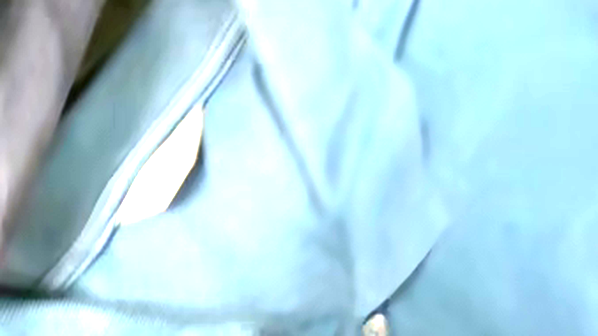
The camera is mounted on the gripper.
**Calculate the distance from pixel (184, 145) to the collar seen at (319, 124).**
50 mm or so.

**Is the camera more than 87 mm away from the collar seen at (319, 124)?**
yes

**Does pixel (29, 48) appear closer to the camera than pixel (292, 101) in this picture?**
yes

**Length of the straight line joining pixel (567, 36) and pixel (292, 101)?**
Around 120 mm.

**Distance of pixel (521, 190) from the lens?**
Roughly 234 mm.

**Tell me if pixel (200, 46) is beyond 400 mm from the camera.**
no

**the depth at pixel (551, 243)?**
About 231 mm.

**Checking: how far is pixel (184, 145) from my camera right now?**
About 210 mm from the camera.

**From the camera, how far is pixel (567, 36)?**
Approximately 241 mm.

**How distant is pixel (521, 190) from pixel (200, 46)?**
approx 138 mm

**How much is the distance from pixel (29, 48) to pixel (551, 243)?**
200 mm

